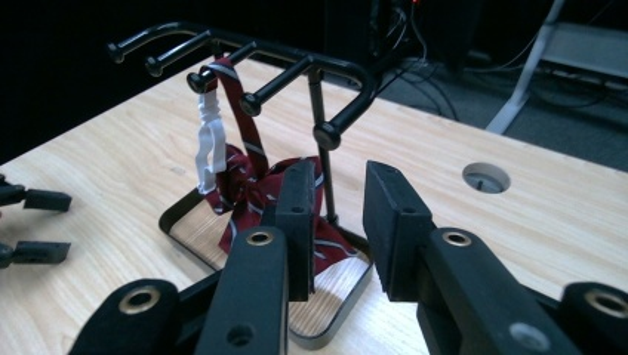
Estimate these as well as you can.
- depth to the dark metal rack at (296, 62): 18 cm.
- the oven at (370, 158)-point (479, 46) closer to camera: Not in this picture.
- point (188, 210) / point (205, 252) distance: 6 cm.
